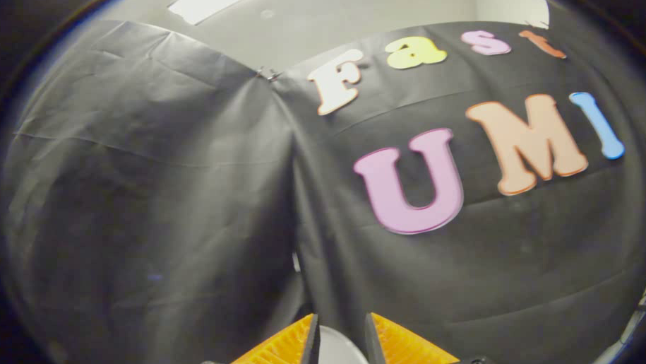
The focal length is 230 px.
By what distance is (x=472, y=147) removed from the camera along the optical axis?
52.3 centimetres

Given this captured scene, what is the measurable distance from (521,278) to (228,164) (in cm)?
88.8

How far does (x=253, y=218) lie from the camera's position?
57.0 cm

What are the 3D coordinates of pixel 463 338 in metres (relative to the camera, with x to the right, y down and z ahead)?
(0.361, 0.457, 0.362)

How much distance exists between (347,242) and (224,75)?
0.988 metres

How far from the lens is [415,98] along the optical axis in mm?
664

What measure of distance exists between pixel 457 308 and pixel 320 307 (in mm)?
386

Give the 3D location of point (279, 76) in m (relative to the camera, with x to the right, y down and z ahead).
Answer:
(-0.271, -0.722, 1.194)

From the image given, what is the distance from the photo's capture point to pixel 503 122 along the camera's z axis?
1.573 ft

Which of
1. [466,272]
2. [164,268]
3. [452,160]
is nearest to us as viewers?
[164,268]

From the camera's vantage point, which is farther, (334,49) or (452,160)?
(334,49)

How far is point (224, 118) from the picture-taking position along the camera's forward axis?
74.9cm

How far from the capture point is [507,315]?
1.066ft

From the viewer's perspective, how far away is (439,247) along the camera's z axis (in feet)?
1.642

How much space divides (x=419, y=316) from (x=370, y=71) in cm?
100.4

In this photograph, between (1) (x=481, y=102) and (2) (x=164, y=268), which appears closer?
(2) (x=164, y=268)

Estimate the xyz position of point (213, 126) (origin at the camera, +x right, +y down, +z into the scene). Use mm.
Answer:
(-375, -226, 694)

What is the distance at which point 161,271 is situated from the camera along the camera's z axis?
34.8 centimetres

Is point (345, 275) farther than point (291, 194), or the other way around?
point (291, 194)

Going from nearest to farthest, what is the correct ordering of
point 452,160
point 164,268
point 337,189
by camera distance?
point 164,268 < point 452,160 < point 337,189

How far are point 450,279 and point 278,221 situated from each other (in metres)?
0.508

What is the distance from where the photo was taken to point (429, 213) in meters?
0.543

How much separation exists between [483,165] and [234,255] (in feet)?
2.228
